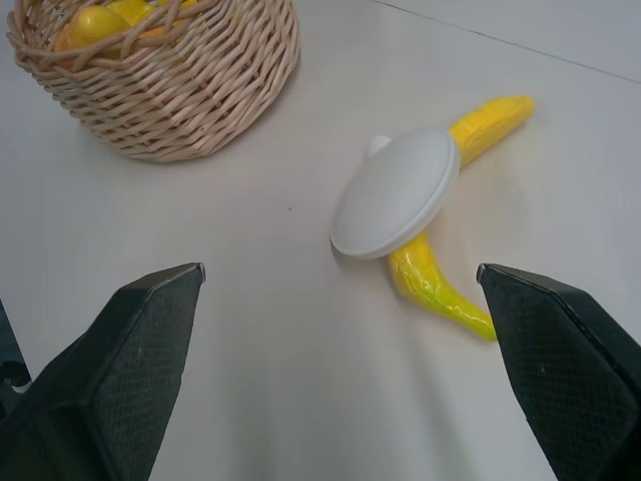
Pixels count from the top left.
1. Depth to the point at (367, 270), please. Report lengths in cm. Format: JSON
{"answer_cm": 23.1}
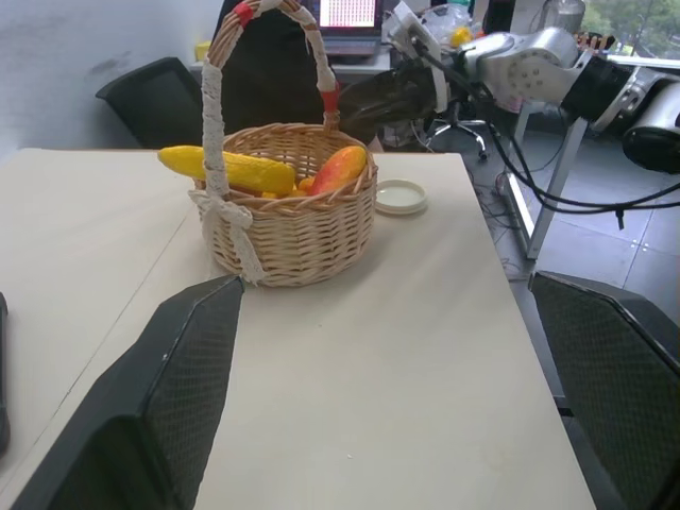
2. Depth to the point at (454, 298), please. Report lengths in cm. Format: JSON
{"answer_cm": 42.2}
